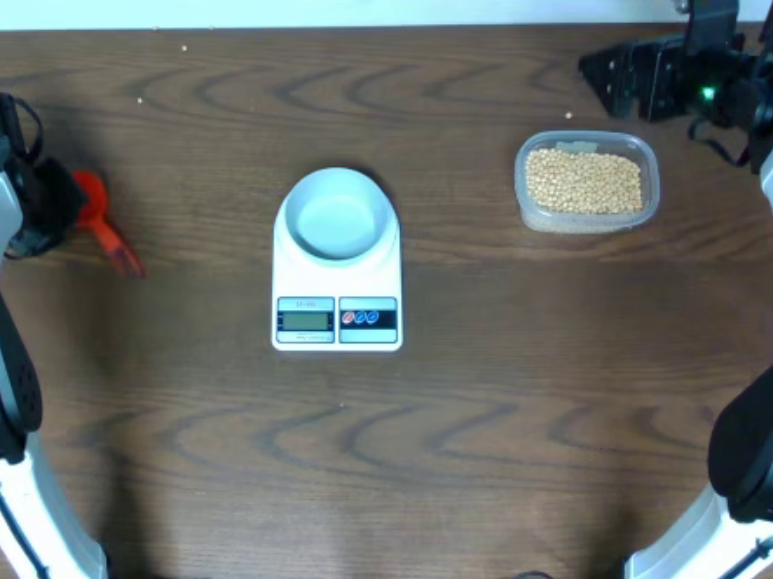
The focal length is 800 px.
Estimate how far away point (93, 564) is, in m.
0.69
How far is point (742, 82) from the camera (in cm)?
63.9
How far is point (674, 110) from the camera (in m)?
0.71
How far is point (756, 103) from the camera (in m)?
0.57
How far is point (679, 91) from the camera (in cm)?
69.2
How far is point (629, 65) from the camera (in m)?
0.69
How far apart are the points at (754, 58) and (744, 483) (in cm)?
37.5
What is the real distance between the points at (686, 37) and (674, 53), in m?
0.03
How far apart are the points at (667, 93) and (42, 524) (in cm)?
63.6
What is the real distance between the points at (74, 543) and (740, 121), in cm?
62.1
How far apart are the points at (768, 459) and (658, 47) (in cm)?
37.6
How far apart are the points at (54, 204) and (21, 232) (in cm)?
5.9
